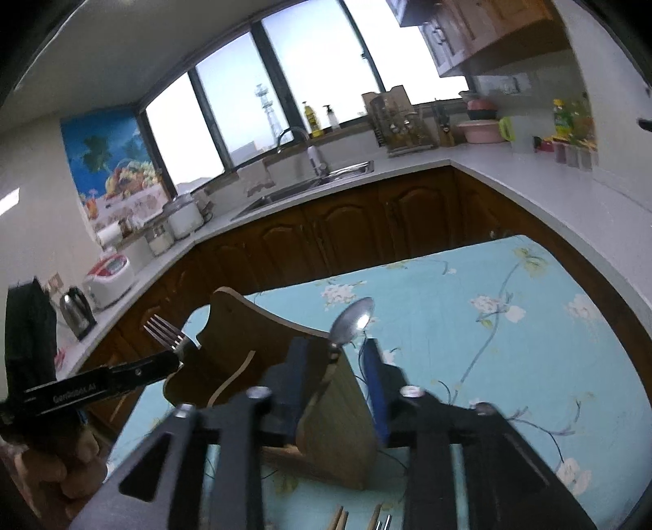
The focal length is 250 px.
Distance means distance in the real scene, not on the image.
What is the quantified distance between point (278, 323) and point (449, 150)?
134.8cm

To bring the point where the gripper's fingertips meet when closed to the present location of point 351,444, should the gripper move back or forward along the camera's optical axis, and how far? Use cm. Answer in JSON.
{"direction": "forward", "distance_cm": 2.0}

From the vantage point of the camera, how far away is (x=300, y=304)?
0.45 metres

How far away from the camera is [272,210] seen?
3.813ft

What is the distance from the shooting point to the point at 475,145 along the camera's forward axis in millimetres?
1028

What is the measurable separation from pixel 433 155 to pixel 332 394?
1.25m

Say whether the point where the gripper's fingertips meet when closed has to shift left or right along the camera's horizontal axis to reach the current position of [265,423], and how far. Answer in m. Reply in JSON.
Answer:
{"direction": "left", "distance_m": 0.023}

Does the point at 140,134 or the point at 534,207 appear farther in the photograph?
the point at 140,134

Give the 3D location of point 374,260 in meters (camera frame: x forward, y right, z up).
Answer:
(1.235, 0.214, 0.095)

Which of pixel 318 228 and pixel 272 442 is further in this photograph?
pixel 318 228

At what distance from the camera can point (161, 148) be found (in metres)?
1.70

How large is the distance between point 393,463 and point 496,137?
145.1 centimetres

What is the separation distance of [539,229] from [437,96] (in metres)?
1.47

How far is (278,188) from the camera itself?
5.438ft

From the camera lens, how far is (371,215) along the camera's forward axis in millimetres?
1113

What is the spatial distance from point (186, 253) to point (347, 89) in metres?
1.50

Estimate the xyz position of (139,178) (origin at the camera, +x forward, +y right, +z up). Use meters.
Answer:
(1.557, -1.650, 0.869)

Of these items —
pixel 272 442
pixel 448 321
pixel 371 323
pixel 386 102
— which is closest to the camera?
pixel 272 442

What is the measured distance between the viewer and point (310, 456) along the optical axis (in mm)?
110

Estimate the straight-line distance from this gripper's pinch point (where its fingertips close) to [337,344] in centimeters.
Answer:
1.2

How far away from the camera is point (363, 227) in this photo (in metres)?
1.15

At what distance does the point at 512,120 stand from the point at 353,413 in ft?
3.63

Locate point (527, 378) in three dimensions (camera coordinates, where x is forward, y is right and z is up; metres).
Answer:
(0.187, 0.203, -0.102)

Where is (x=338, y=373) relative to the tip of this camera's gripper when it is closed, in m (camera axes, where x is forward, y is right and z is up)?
(0.009, 0.003, -0.018)

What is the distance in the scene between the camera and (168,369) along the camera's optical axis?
0.16 meters

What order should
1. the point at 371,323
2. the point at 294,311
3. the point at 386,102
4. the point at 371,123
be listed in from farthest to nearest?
the point at 371,123
the point at 386,102
the point at 294,311
the point at 371,323

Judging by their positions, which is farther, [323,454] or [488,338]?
[488,338]
